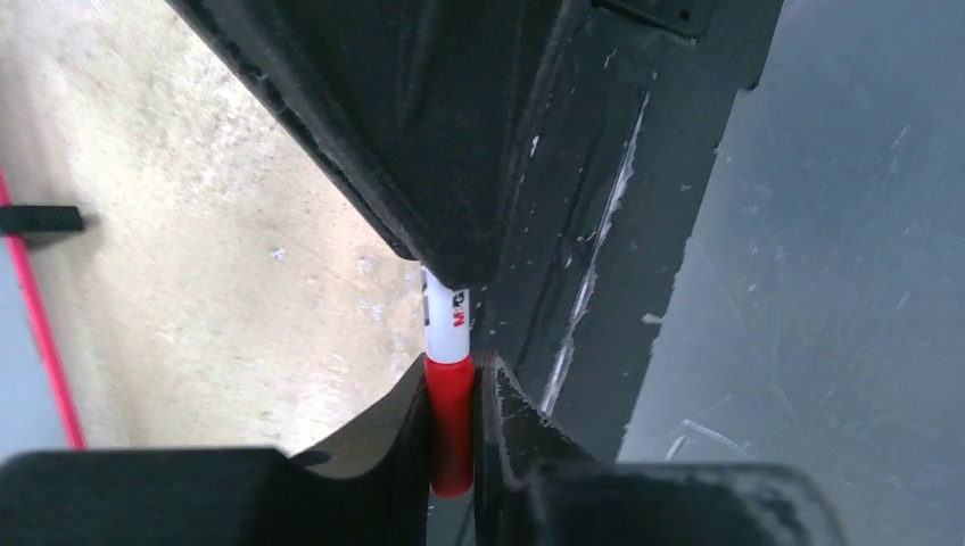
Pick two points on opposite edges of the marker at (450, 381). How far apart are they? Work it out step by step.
Real size ≈ 1.1 cm
Endpoints: (427, 383), (472, 381)
Size in pixels = √((472 - 427)² + (383 - 381)²) = 45 px
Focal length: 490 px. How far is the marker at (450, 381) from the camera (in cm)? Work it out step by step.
Depth = focal length · real size / size in pixels = 490 · 1.1 / 45 = 12.0 cm
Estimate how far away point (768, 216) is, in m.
0.285
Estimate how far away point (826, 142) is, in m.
0.291
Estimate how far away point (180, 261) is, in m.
0.245
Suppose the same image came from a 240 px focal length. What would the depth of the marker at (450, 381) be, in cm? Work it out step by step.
Depth = focal length · real size / size in pixels = 240 · 1.1 / 45 = 5.9 cm
